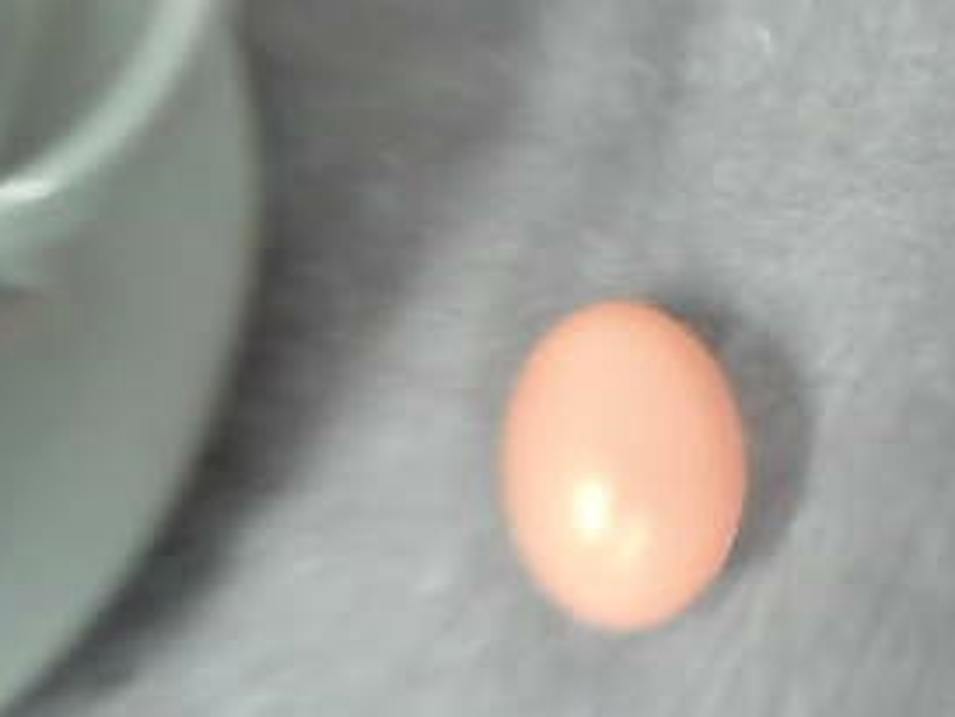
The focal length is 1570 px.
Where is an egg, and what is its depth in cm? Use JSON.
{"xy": [627, 438], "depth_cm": 27.0}
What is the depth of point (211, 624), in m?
0.318
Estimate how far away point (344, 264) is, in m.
0.334
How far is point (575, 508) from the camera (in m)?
0.272
